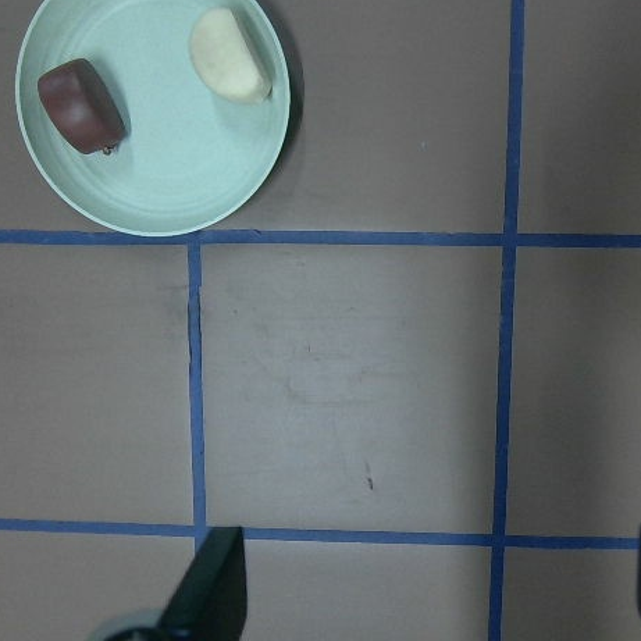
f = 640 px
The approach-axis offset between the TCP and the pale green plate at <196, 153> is 34cm.
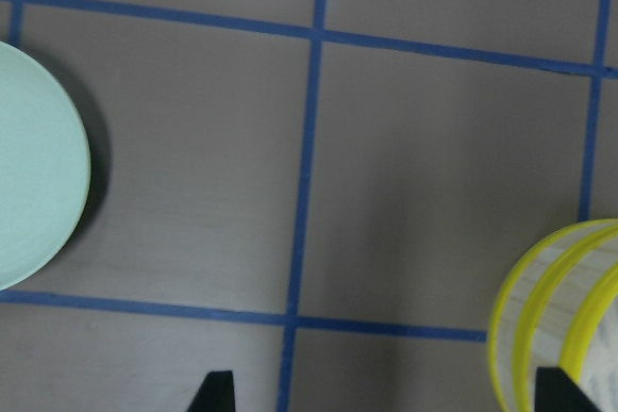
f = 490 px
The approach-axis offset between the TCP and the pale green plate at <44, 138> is 24cm.
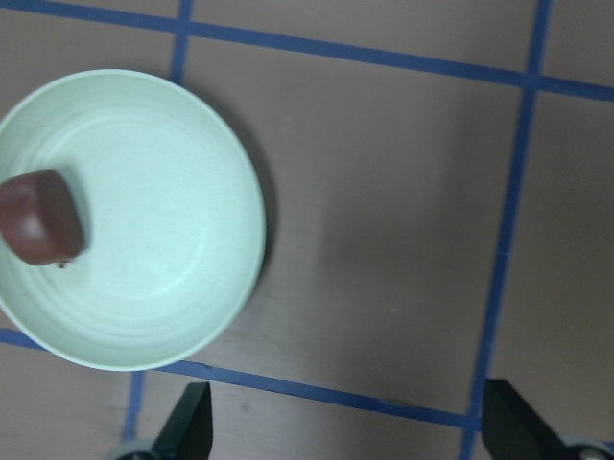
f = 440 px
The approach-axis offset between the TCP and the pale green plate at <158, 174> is 16cm.
